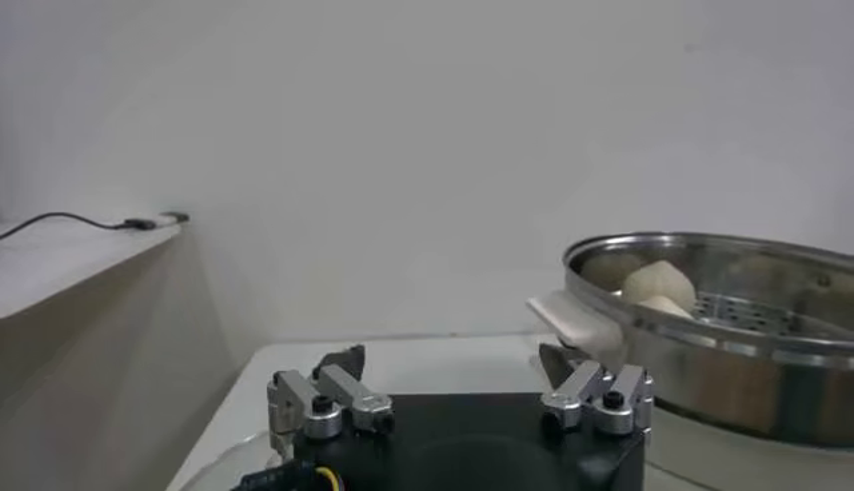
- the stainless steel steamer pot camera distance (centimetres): 27.3
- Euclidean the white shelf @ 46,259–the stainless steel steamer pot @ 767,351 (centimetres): 68.4
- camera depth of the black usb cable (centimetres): 66.9
